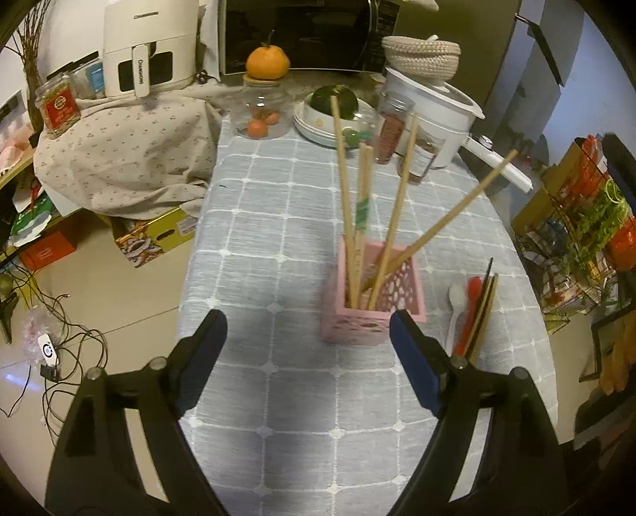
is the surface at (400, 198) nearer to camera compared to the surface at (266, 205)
Yes.
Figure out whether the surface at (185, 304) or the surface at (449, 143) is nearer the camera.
The surface at (185, 304).
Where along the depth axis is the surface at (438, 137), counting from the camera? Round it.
Roughly 14 inches.
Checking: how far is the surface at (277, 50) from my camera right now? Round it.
Roughly 13 inches.
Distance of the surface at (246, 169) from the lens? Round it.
Roughly 16 inches.
